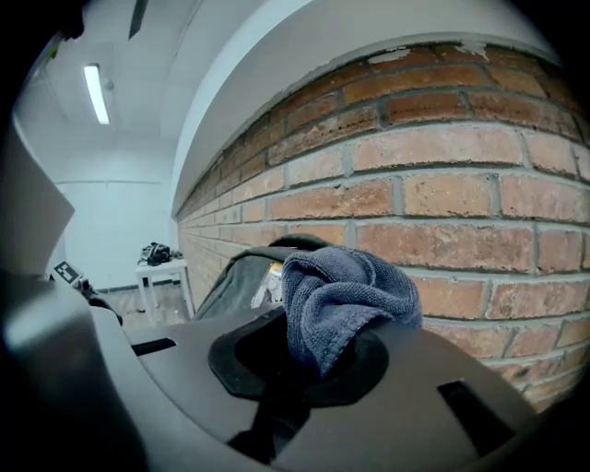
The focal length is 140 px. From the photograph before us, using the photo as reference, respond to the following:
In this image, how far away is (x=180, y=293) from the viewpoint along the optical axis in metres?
1.893

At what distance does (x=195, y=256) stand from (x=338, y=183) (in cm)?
108.3

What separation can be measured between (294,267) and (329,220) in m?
0.124

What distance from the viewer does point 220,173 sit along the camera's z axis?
47.5 centimetres

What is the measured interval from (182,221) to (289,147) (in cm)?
188.1

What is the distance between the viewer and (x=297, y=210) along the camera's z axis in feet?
0.778

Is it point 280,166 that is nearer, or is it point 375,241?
point 375,241

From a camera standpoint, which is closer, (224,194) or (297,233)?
(297,233)

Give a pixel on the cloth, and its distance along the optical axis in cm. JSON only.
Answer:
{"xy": [341, 296], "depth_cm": 7.7}

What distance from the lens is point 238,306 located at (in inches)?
6.97

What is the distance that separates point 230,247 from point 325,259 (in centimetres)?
41.2

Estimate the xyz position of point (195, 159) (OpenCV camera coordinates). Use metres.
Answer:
(-0.391, -0.280, 0.406)

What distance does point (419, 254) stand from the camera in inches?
5.03

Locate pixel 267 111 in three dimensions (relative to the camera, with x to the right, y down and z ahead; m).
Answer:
(-0.086, -0.312, 0.279)

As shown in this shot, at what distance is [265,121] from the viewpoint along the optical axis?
28.8 centimetres

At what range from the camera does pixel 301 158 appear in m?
0.225

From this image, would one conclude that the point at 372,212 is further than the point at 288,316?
Yes

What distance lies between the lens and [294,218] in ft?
0.795
